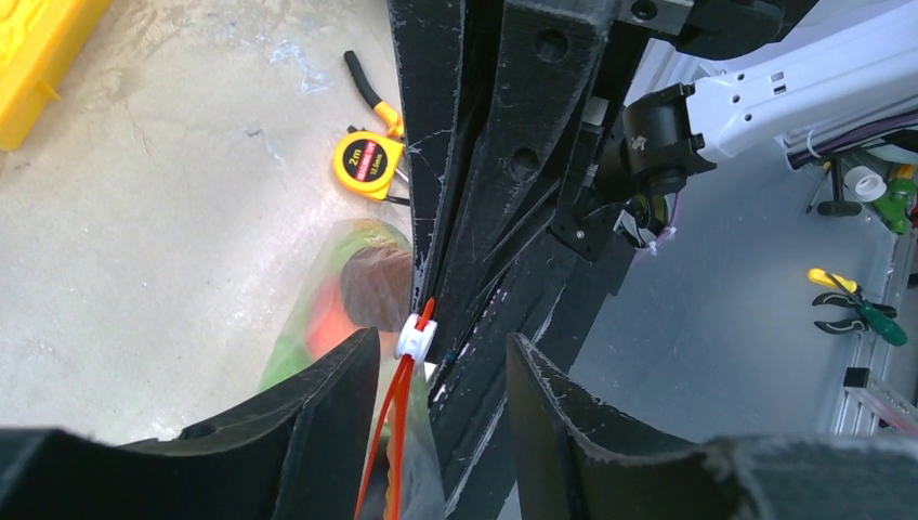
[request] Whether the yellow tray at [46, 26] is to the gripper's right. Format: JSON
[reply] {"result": false}
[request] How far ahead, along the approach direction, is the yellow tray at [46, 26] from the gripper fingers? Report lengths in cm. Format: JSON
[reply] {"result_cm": 24.7}
